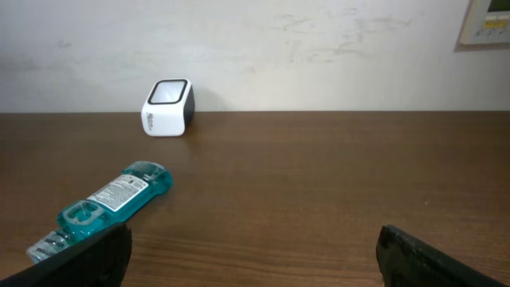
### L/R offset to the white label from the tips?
17.4 centimeters left.

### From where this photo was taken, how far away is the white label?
Roughly 33.5 centimeters.

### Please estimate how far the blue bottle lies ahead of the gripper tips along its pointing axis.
17.9 centimeters in the pointing direction.

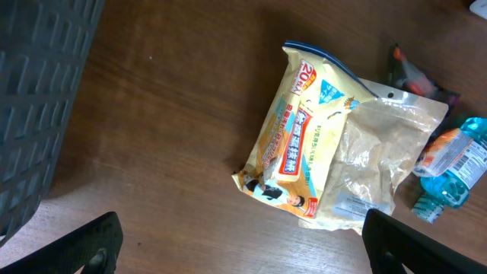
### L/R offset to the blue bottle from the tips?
31.0 centimeters right.

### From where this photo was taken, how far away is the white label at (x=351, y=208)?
Roughly 35.0 centimeters.

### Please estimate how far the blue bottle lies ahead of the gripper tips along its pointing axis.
23.9 centimeters in the pointing direction.

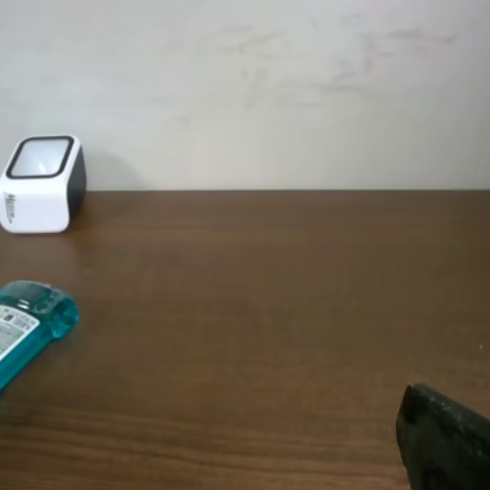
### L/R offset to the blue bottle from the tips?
12.4 centimeters left.

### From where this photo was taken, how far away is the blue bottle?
Roughly 34.4 centimeters.

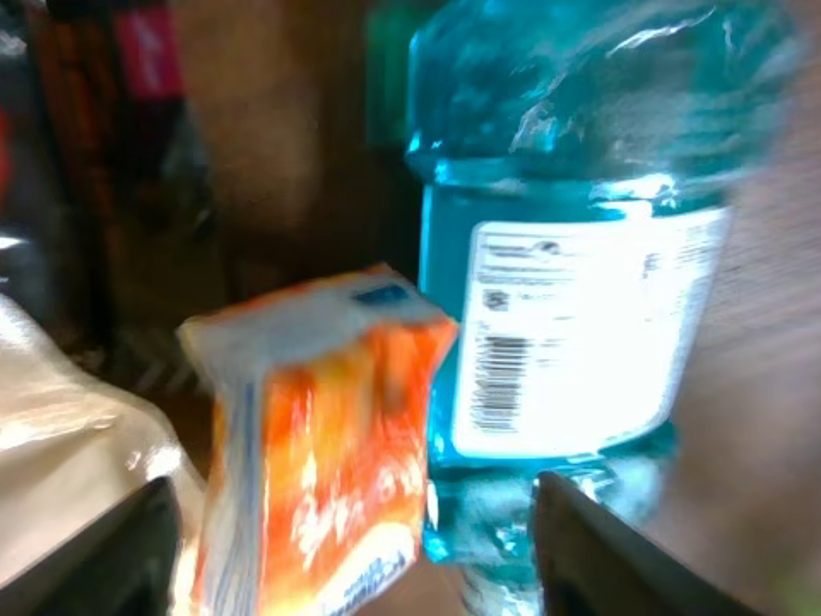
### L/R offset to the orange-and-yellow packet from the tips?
0.6 centimeters left.

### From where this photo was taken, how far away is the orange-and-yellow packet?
Roughly 9.5 centimeters.

